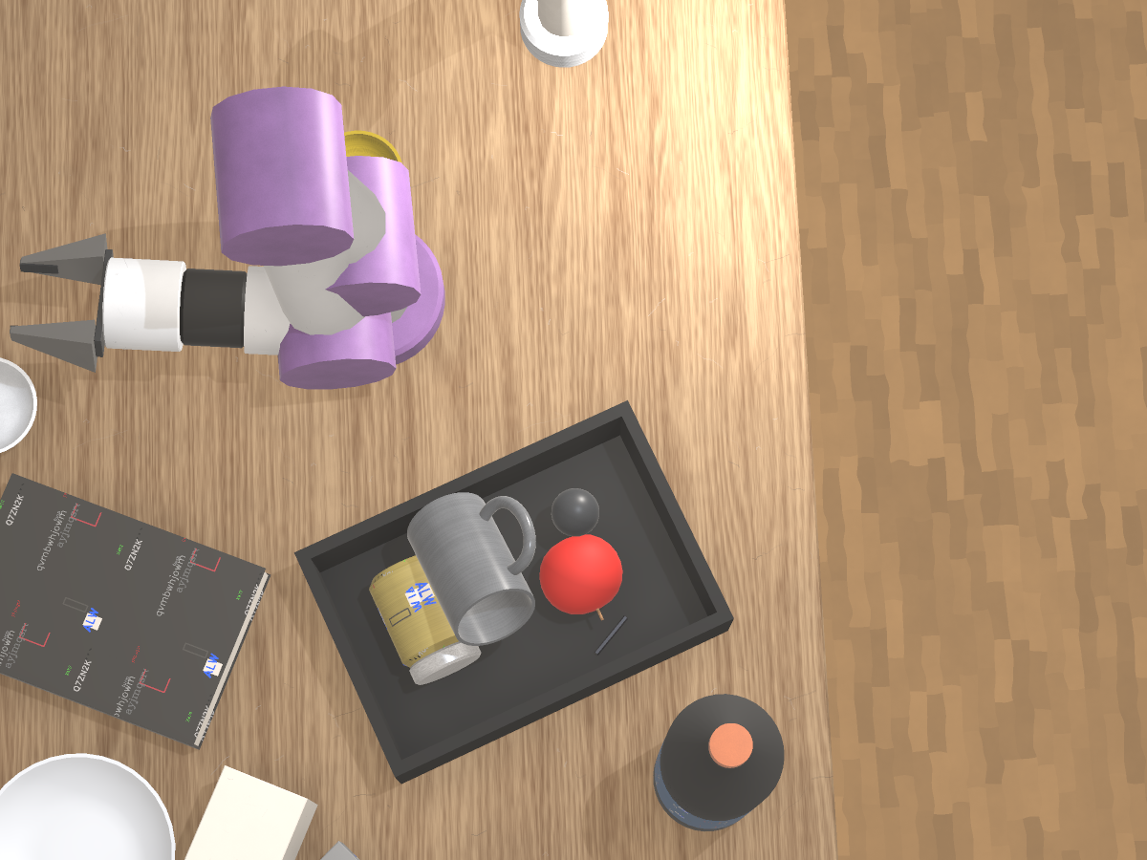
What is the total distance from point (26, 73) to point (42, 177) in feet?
0.324

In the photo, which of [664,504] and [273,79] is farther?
[273,79]

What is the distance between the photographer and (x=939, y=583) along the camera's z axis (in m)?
2.754

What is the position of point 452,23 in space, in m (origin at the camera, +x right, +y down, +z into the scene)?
(-0.108, -0.362, 2.074)

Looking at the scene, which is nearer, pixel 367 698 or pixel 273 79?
pixel 367 698

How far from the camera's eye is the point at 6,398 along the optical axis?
1994mm

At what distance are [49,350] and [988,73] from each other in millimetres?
1432

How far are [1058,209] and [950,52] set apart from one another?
0.789 feet

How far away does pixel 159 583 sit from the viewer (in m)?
1.929

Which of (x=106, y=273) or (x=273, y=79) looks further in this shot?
(x=273, y=79)

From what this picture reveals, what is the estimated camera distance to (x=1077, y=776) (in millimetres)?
2704

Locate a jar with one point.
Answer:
[419,623]

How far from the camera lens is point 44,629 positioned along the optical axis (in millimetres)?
1920

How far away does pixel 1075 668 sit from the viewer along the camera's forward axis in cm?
273.2

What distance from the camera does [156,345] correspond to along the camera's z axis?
6.210ft

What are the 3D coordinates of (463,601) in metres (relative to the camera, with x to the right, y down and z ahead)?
(-0.086, 0.134, 1.818)

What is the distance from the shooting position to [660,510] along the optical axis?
1.945m

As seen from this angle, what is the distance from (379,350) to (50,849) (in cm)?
49.2
